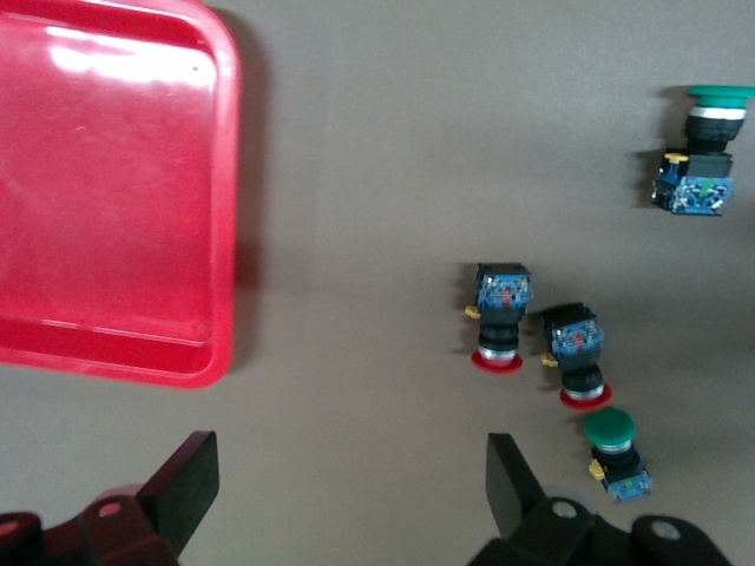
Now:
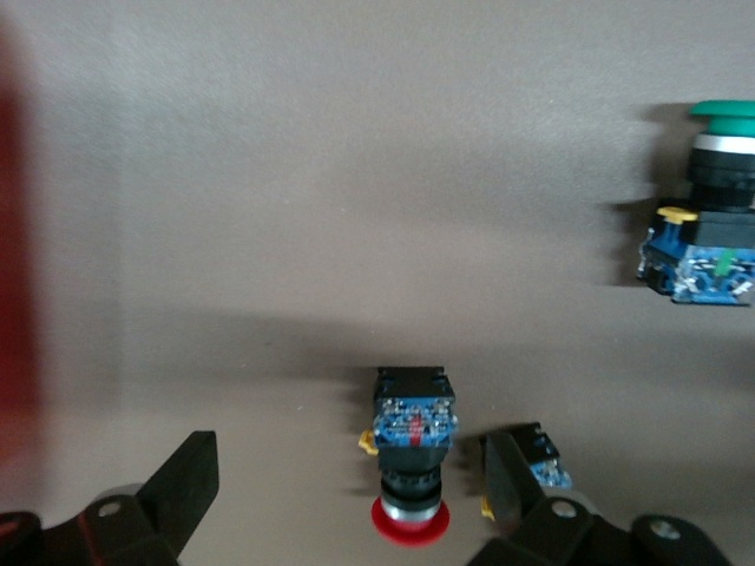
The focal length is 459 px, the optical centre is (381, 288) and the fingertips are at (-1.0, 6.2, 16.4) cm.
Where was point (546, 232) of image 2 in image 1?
[591, 172]
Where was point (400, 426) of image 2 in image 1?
[496, 295]
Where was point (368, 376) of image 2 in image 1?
[472, 269]
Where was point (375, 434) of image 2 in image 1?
[480, 301]
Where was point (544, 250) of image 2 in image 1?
[589, 184]
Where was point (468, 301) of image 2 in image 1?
[538, 218]
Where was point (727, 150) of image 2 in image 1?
[708, 116]
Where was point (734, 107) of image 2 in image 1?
[714, 90]
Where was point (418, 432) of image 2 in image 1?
[507, 298]
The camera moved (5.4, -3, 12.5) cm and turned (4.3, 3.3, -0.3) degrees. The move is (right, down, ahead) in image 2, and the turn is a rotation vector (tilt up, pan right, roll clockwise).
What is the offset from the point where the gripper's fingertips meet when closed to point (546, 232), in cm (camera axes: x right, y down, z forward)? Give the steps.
Same point in image 1: (591, 172)
Lens distortion: small
With the camera's turn undone = (591, 172) rotated by (-4.3, -3.3, 0.3) degrees = (557, 211)
Disparity in y = 211 - 232 = -21 px
Pixels from centre = 211 - 288 = -77 px
Depth = (focal length * move down - pixels from centre * move ahead) / disparity = (459 * (-3) - (-77) * 12.5) / (-21) = (-1377 - (-962.5)) / (-21) = -414.5 / (-21) = 19.7 cm
Right of the camera = (x - centre x) * depth / focal length = (546 - 381) * 19.7 / 459 = 7.1 cm
Down from the camera = (y - centre y) * depth / focal length = (232 - 288) * 19.7 / 459 = -2.4 cm
Offset = (right, down, depth) - fingertips = (7.1, -2.4, 19.7) - (-1.0, 6.2, 16.4) = (8.1, -8.6, 3.3) cm
If I closed now, would that point be between the fingertips? no
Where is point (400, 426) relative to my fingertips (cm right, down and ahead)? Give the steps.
Same point in image 1: (496, 295)
Lens distortion: small
With the camera's turn undone = (496, 295) rotated by (-4.3, -3.3, 0.3) degrees = (469, 330)
Disparity in y = 330 - 426 = -96 px
Pixels from centre = 330 - 288 = 42 px
Depth = (focal length * move down - pixels from centre * move ahead) / disparity = (459 * (-3) - 42 * 12.5) / (-96) = (-1377 - 525) / (-96) = -1902 / (-96) = 19.8 cm
Right of the camera = (x - centre x) * depth / focal length = (400 - 381) * 19.8 / 459 = 0.8 cm
Down from the camera = (y - centre y) * depth / focal length = (426 - 288) * 19.8 / 459 = 6.0 cm
Offset = (right, down, depth) - fingertips = (0.8, 6.0, 19.8) - (-1.0, 6.2, 16.4) = (1.8, -0.2, 3.4) cm
If I closed now, would that point be between the fingertips? no
